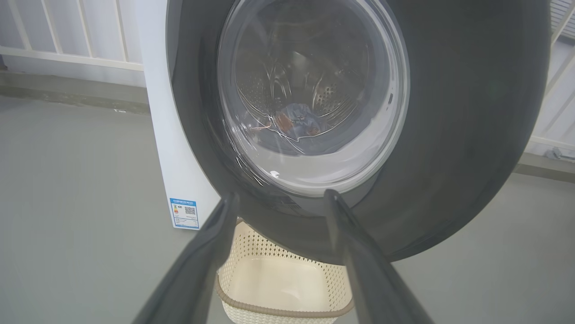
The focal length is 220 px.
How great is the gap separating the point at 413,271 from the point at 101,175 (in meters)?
1.127

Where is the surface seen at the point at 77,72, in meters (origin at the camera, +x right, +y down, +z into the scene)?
(-1.286, -0.634, 1.263)

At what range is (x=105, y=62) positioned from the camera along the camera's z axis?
1.196 metres

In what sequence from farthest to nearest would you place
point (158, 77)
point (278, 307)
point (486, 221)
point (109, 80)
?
point (109, 80), point (486, 221), point (278, 307), point (158, 77)

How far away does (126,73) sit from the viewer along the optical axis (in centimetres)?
127.9

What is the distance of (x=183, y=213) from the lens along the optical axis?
0.599 meters

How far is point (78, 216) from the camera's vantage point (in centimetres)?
63.1

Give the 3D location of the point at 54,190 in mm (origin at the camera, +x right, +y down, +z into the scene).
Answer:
(-778, 45, 694)

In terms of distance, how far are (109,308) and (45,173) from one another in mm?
638

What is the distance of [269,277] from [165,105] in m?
0.483

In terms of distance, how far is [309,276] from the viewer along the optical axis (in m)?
0.606

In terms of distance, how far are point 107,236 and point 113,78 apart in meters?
1.177

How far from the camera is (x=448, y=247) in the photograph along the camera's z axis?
779 millimetres

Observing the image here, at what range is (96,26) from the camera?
109.0 cm

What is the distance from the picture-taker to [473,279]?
0.684 metres

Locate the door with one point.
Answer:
(471, 126)

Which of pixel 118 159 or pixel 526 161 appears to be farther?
pixel 526 161

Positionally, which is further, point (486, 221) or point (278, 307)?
point (486, 221)
